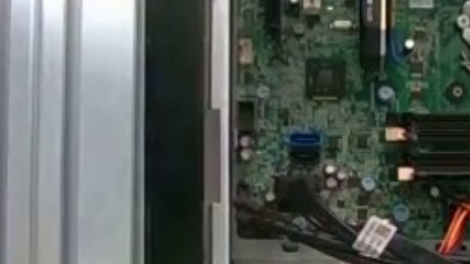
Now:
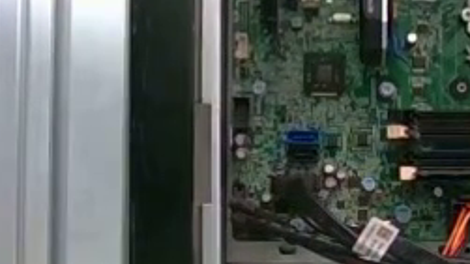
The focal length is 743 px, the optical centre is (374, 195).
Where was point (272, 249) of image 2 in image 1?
[275, 247]
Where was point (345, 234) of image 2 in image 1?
[345, 232]
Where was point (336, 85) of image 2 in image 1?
[336, 89]
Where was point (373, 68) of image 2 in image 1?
[372, 73]
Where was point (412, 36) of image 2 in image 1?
[410, 42]
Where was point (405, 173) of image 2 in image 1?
[403, 173]
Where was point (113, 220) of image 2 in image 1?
[122, 218]
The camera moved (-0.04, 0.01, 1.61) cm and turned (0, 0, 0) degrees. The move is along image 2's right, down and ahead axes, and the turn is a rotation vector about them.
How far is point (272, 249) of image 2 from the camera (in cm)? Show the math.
Same point in image 1: (275, 247)
Lens distortion: small
With the camera's turn undone = (275, 247) rotated by (0, 0, 0) degrees = (275, 247)
Shift in x = 275 - 272 = 3 px, too small to triangulate
Depth ~ 38.7 cm
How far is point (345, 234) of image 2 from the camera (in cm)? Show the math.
Same point in image 1: (345, 232)
Lens distortion: small
With the camera's turn undone = (345, 232) rotated by (0, 0, 0) degrees = (345, 232)
Shift in y = 232 - 234 = -2 px, too small to triangulate
Depth ~ 32.3 cm
